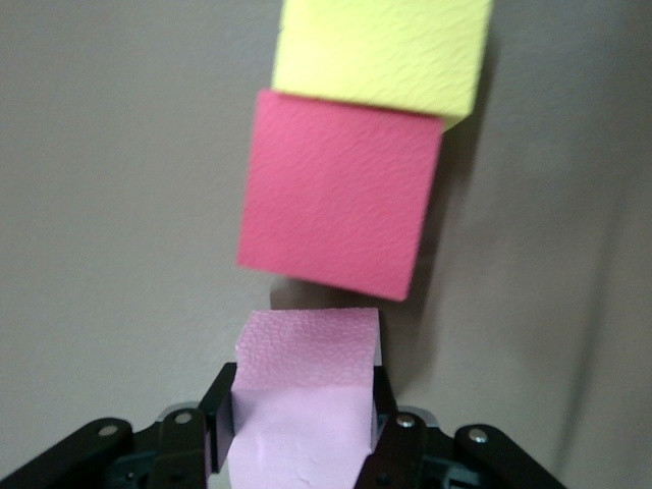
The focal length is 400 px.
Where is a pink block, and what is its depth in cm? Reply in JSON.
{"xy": [340, 180], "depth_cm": 12.6}
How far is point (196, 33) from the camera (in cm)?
17.7
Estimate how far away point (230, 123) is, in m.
0.183
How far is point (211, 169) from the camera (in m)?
0.188
